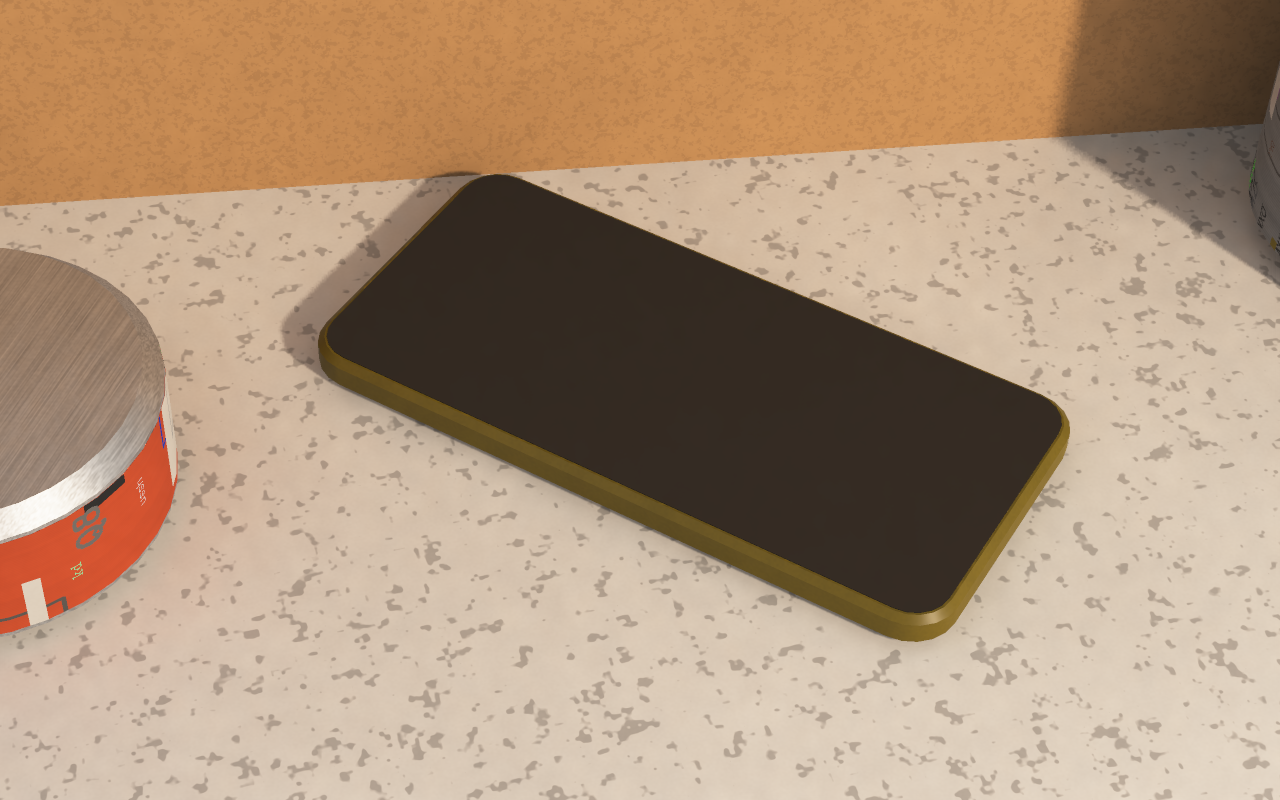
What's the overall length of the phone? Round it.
The longest visible dimension of the phone is 15 cm.
